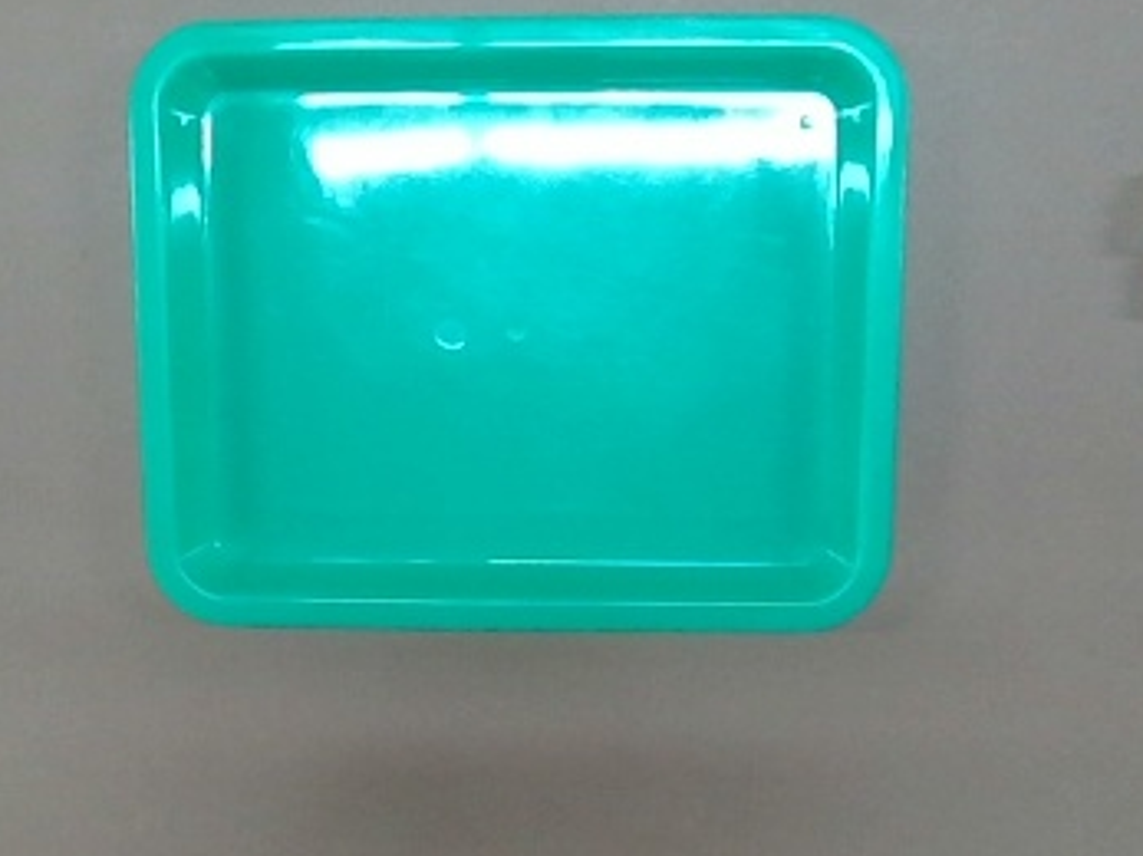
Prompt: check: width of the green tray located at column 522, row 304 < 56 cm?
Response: yes

